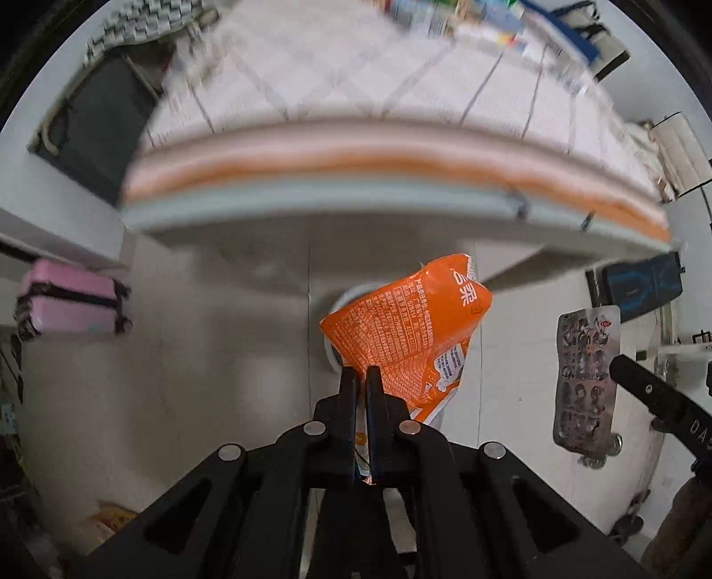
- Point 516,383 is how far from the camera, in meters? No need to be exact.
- 0.87 meters
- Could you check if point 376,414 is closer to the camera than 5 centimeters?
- no
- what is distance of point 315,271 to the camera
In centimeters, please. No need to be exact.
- 88 centimeters
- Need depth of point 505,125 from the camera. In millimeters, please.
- 184 millimeters
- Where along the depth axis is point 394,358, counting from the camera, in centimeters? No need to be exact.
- 14 centimeters
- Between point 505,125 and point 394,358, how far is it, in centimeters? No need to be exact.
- 23 centimeters
